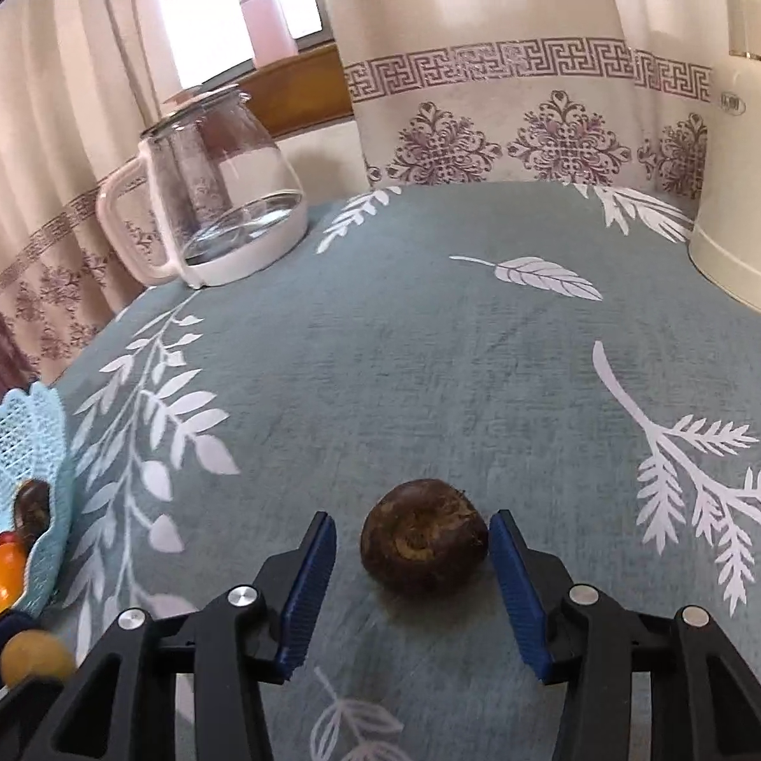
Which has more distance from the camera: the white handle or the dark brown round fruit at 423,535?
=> white handle
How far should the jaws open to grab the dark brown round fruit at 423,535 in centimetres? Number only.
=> 4.0
